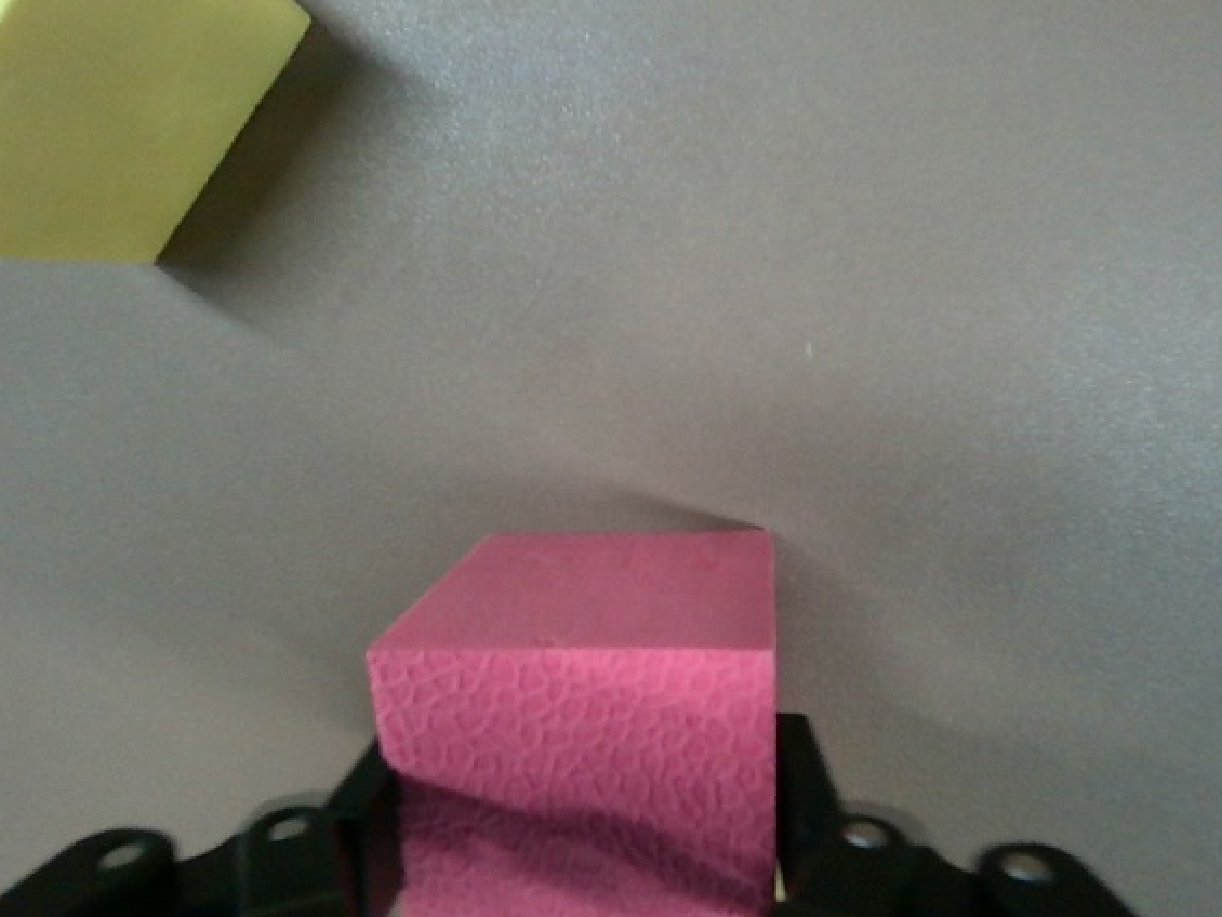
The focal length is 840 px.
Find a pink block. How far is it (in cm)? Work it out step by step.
Position in the image: (576, 688)
Edge pixels: (383, 749), (773, 749)
Size in the image = 773 - 383 = 390 px
Real size ≈ 6.0 cm
Depth = focal length × real size / size in the image = 840 × 6.0 / 390 = 12.9 cm
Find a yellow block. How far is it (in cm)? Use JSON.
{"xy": [115, 50], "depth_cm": 13.2}
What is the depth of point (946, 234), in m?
0.158
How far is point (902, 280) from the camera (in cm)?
16.1
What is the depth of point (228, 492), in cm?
18.8
